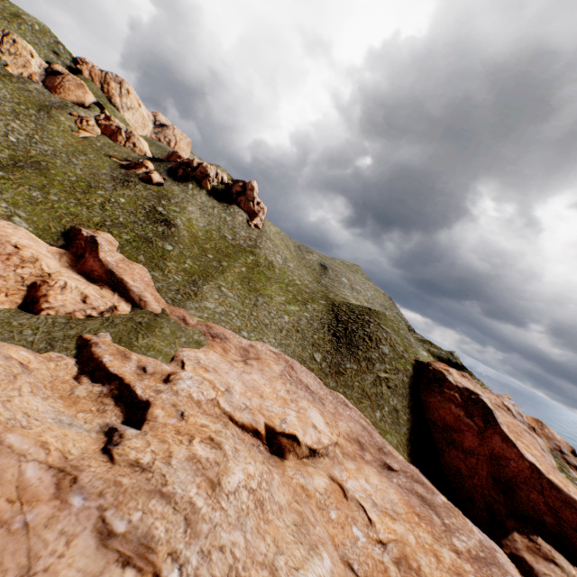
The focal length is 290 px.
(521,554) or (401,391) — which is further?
(401,391)

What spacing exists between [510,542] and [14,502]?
36.9m

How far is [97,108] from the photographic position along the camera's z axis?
3059 inches

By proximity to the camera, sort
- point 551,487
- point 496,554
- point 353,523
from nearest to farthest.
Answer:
point 353,523 < point 496,554 < point 551,487

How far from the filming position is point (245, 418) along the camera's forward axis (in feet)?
70.0

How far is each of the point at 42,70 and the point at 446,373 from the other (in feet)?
346

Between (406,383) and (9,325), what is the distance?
42.6m

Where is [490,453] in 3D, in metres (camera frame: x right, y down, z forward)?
(21.89, 17.89, 31.20)

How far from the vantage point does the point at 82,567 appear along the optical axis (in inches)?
385

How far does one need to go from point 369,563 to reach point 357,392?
63.7 ft

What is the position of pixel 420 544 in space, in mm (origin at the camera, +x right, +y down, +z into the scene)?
(8377, 16210, 18297)

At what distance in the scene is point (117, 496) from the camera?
457 inches

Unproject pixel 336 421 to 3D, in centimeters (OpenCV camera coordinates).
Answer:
(443, 1221, 2648)

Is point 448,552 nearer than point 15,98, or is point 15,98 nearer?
point 448,552

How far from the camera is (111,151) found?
63.6 m

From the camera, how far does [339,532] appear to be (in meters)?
17.2

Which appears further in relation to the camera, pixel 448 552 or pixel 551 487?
pixel 551 487

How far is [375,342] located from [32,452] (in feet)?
125

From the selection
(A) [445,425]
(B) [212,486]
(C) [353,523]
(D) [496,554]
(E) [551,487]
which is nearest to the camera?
(B) [212,486]

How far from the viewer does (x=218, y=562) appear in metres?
11.6

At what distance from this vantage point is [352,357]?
3884 cm

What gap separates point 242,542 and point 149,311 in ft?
74.9

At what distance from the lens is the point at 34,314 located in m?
24.6
